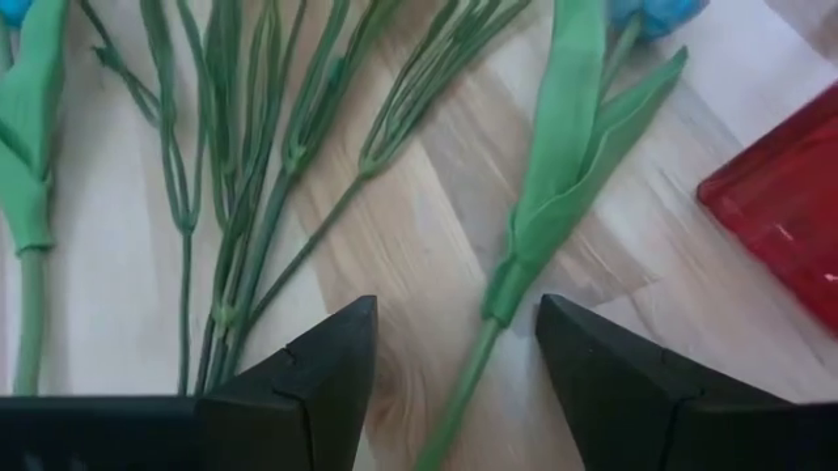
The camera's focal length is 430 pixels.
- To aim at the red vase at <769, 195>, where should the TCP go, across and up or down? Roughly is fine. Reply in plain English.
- Roughly 7 cm right and 3 cm up.
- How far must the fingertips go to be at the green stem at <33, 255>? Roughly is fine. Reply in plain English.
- approx 12 cm
